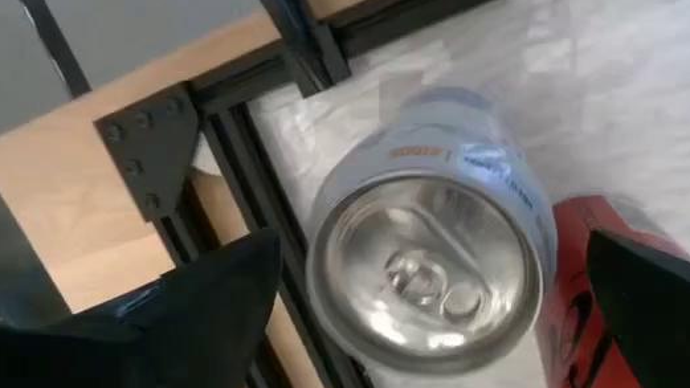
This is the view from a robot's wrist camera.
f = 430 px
In the end effector's frame, what displacement reaches the silver can @ x=428, y=244? Roughly is fine.
1 millimetre to the right; 5 millimetres up; 6 millimetres back.
